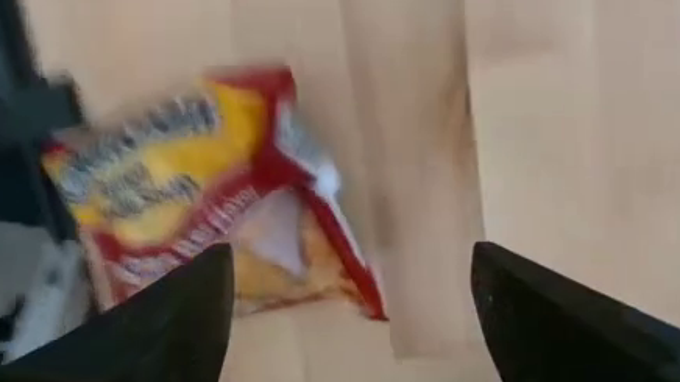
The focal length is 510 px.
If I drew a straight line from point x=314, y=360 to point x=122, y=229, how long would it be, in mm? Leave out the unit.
107
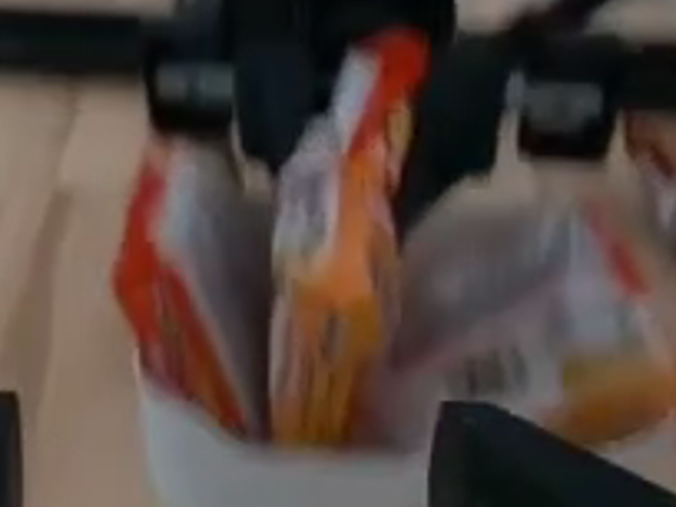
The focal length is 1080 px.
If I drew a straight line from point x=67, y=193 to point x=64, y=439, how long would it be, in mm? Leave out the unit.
186
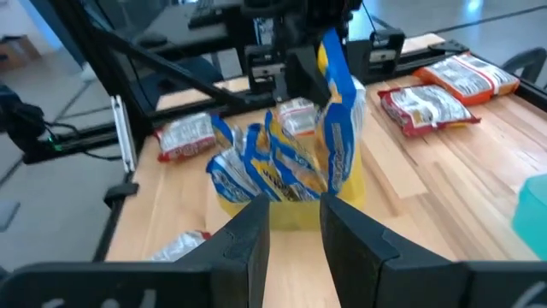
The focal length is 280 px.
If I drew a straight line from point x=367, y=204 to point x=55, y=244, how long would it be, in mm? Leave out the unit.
1814
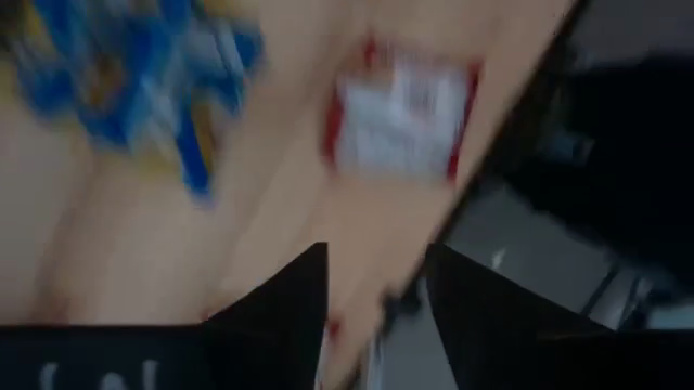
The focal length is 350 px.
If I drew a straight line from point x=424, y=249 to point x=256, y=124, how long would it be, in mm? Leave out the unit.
235
